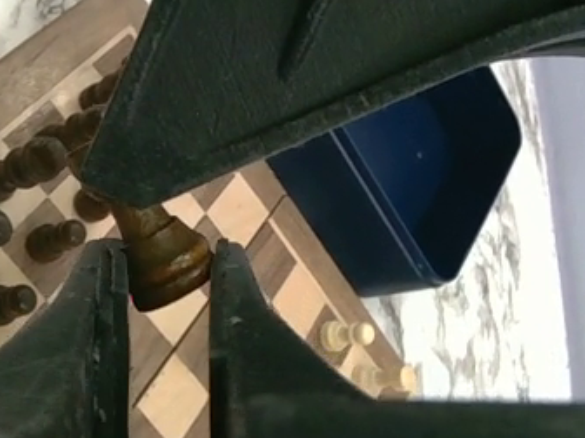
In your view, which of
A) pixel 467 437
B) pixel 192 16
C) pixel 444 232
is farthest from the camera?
pixel 444 232

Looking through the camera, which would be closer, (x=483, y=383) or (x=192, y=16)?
(x=192, y=16)

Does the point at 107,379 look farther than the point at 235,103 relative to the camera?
No

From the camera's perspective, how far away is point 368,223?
1.421 ft

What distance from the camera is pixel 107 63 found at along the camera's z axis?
0.339 metres

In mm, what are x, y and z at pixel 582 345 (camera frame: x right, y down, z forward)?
(246, 106, 690)

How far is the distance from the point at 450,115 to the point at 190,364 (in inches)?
12.66

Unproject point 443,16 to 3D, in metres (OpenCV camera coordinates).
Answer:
(0.023, -0.031, 0.117)

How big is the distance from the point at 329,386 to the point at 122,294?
4.5 centimetres

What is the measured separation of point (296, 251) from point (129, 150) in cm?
29.3

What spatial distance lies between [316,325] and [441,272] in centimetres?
9.9

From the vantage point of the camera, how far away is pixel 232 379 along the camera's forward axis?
0.266 feet

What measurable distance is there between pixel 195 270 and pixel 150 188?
18 millimetres

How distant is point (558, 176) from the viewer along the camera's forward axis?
0.735 meters

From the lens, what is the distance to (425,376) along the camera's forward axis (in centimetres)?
51.8

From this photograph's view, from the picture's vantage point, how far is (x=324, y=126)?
0.119 metres

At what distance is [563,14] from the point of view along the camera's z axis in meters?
0.112

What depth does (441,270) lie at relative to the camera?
18.49 inches

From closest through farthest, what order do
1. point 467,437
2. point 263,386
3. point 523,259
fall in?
point 467,437, point 263,386, point 523,259

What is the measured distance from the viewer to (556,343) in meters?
0.667

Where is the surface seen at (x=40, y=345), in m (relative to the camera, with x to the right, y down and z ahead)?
(-0.031, 0.015, 0.090)

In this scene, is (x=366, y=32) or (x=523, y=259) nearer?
(x=366, y=32)
